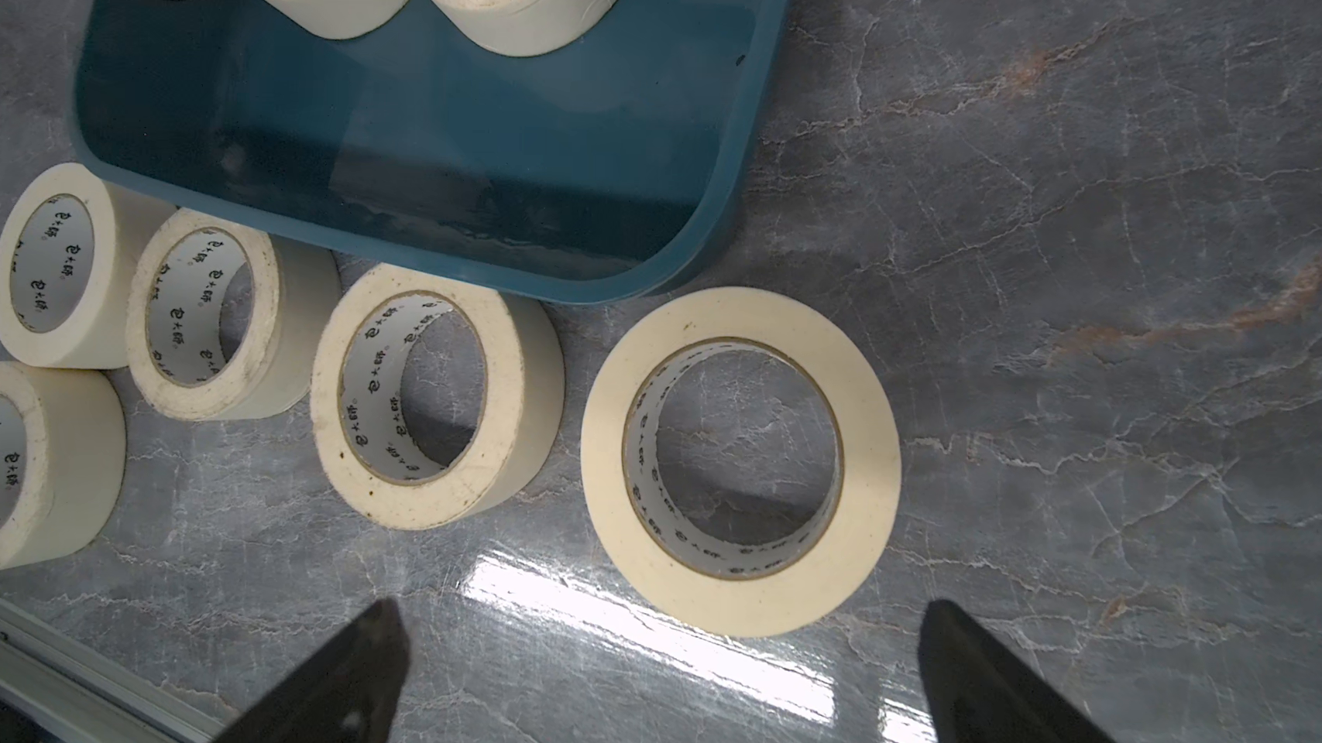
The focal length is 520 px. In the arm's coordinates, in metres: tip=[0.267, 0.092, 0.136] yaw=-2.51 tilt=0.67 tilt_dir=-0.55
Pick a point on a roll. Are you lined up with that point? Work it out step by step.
Roll: pixel (757, 590)
Spot straight below the gripper: (749, 511)
Error right in the image ≈ 0.006 m
Error up in the image ≈ -0.018 m
Image right, in the arm's axes = (cos(yaw), sin(yaw)) = (cos(-2.51), sin(-2.51)) = (-0.807, -0.590)
Image up, in the arm's axes = (-sin(yaw), cos(yaw)) = (0.590, -0.807)
Move = error right × image right + error up × image up = 0.006 × (-0.807, -0.590) + (-0.018) × (0.590, -0.807) = (-0.015, 0.011) m
Target = tip + move = (0.267, 0.092) + (-0.015, 0.011) = (0.252, 0.103) m
Distance to move = √((-0.015)² + 0.011²) = 0.019 m
Lined up (within 0.02 m)? 0.019 < 0.02, so yes
